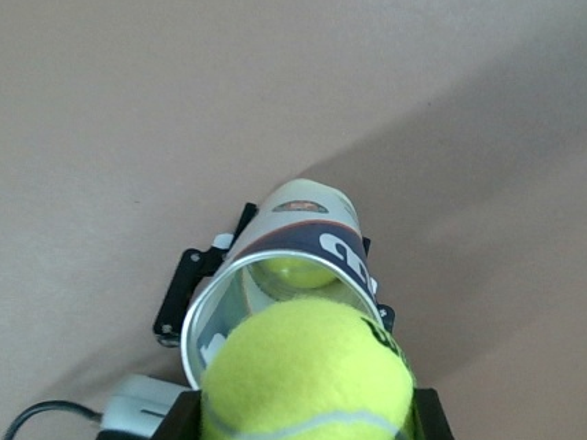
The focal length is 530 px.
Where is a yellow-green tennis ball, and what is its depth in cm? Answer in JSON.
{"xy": [307, 432], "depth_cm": 12.3}
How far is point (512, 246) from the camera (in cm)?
40.3
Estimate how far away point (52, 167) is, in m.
0.381
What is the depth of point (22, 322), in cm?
40.4
